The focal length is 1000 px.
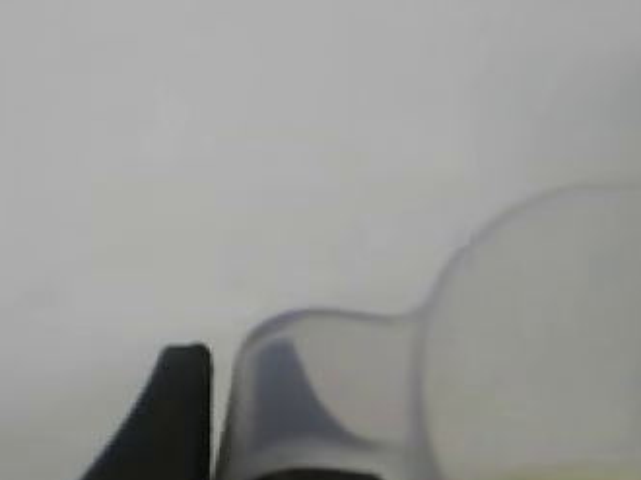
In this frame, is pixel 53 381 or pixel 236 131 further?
pixel 236 131

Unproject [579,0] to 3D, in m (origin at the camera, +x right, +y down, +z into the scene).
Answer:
(0.077, -0.071, 0.305)

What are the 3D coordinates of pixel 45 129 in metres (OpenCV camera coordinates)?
(-0.076, -0.031, 0.273)

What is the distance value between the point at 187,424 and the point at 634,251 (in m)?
0.164

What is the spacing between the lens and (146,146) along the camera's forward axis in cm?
26.8

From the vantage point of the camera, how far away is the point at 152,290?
0.234 meters

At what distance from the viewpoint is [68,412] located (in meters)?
0.211

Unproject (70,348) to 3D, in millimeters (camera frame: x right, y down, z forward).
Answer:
(-56, 24, 223)

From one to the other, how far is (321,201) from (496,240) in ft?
0.143

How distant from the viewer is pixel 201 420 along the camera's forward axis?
100mm

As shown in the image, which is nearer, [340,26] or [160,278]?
[160,278]

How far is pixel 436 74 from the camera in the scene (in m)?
0.284

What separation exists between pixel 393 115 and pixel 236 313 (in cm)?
7.8

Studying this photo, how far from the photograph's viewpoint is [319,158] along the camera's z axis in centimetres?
26.4

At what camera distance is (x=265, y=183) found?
0.258 metres

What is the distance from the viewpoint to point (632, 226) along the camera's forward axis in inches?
9.58

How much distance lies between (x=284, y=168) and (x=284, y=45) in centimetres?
5.3

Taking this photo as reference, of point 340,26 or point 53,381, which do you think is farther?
point 340,26

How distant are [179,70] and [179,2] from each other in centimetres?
3.4

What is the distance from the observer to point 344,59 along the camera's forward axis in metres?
0.291

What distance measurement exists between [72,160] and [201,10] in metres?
0.073
